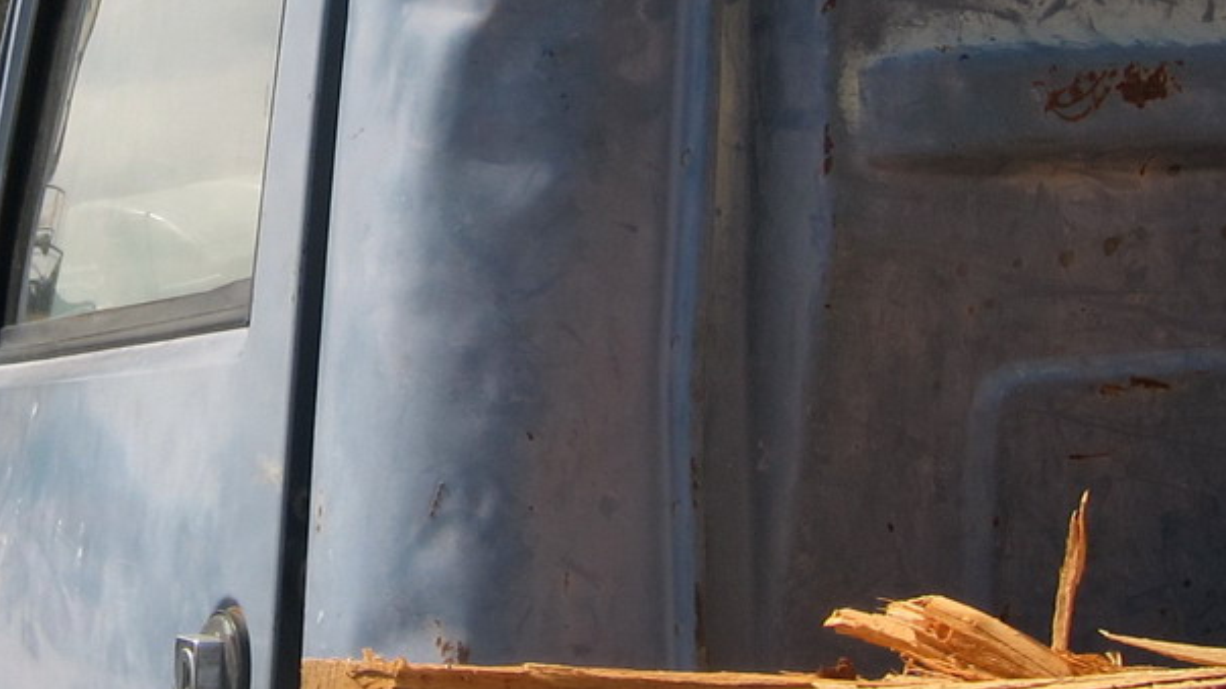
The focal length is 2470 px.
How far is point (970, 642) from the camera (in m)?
1.12
